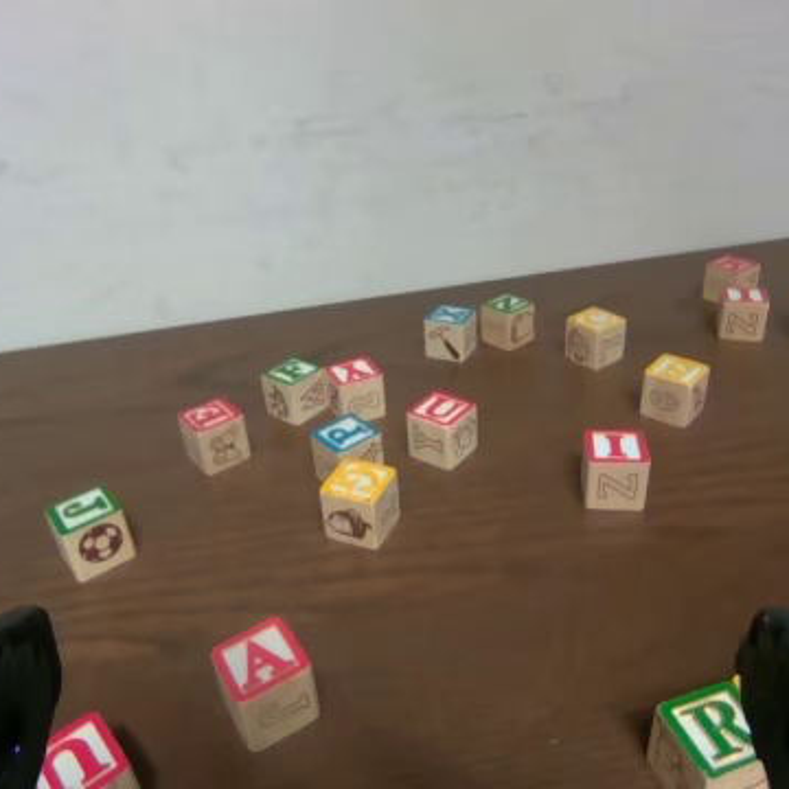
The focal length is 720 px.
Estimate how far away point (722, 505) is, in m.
0.366
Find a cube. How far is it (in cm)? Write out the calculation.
Location: (88, 524)
Endpoints: (78, 497), (107, 570)
Size in pixels = sqrt((107 - 78)**2 + (570 - 497)**2) = 79 px
Physical size ~ 3.9 cm
Depth = focal length * physical size / size in pixels = 720 * 3.9 / 79 = 35.5 cm
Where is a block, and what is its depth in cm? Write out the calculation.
Location: (264, 667)
Endpoints: (243, 635), (292, 733)
Size in pixels = sqrt((292 - 243)**2 + (733 - 635)**2) = 110 px
Physical size ~ 4.1 cm
Depth = focal length * physical size / size in pixels = 720 * 4.1 / 110 = 26.8 cm
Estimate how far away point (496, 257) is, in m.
0.648
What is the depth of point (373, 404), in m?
0.455
